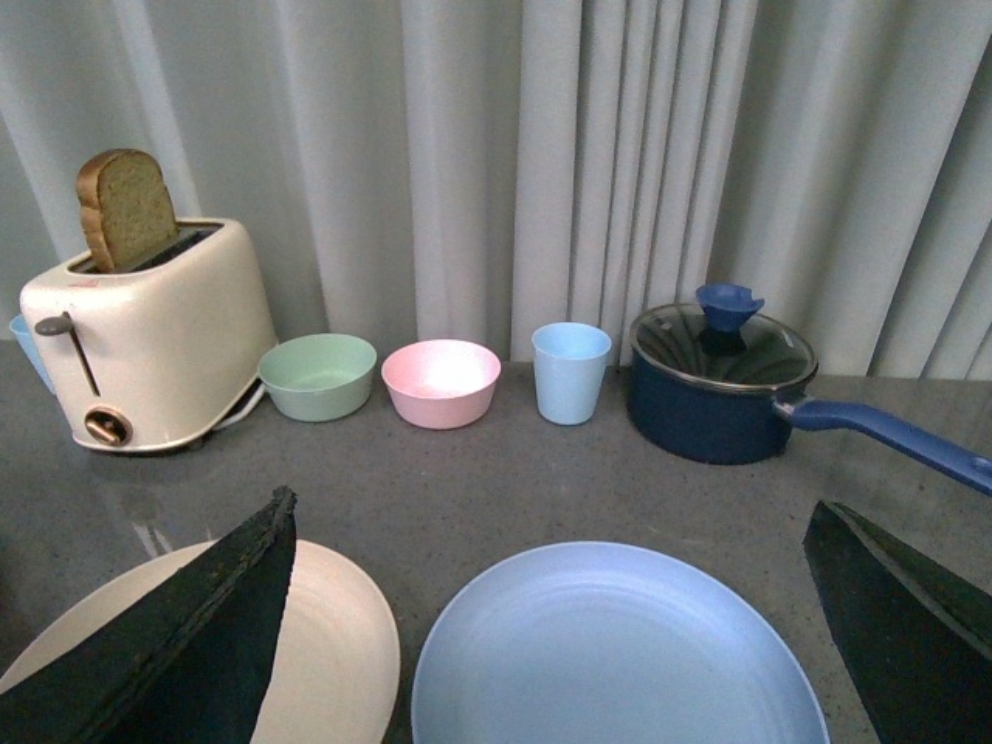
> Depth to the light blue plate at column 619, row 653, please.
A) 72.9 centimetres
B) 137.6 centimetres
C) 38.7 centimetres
C)
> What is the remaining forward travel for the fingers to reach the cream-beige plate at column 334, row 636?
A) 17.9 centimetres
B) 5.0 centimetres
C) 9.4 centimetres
A)
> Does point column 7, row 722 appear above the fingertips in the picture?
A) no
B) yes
A)
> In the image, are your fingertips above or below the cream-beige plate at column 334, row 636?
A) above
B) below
A)
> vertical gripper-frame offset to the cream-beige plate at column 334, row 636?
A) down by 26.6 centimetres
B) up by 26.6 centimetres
A)
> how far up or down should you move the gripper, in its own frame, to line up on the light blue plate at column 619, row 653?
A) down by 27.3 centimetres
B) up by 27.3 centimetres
A)
